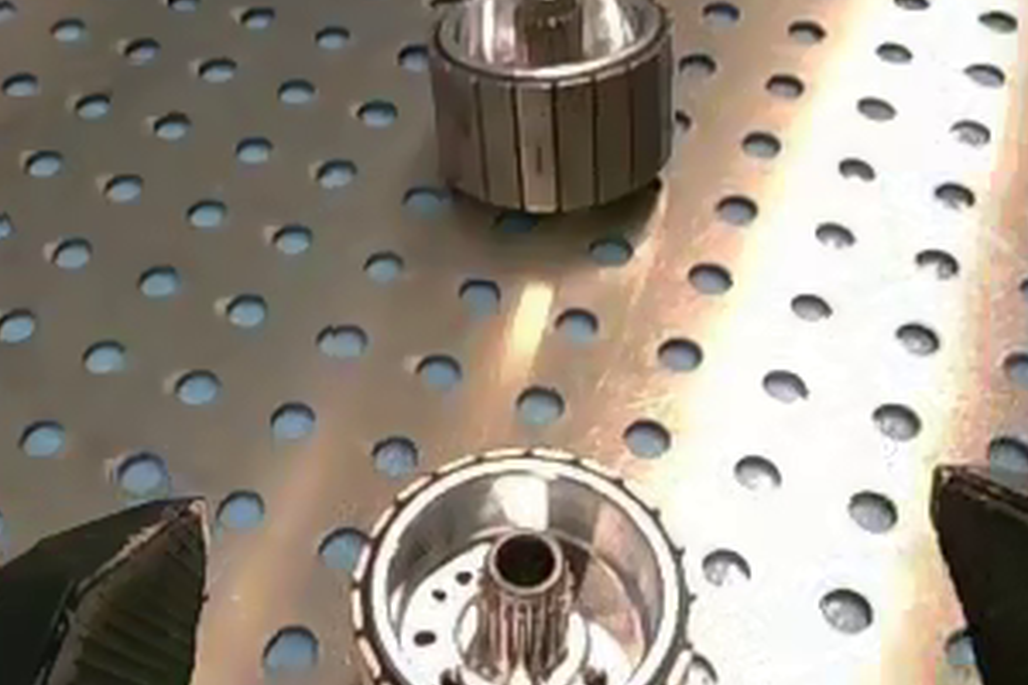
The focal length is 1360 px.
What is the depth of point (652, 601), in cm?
14.4
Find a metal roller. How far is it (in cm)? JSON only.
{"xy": [553, 63], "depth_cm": 19.3}
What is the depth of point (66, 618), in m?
0.079
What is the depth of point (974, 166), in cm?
20.2
